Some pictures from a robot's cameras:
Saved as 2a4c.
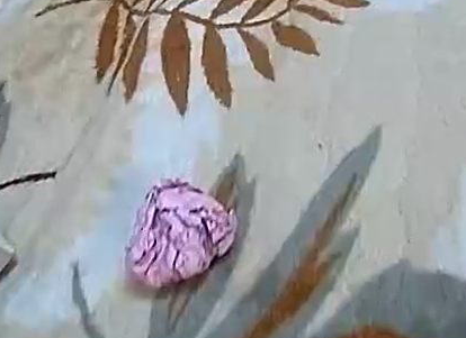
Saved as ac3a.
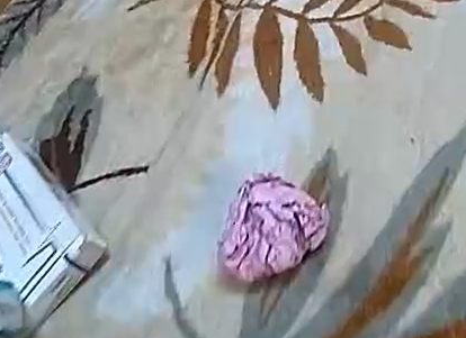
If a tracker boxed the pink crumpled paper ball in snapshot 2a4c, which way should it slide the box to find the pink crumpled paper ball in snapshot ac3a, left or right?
right
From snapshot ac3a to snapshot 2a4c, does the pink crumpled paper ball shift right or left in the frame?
left
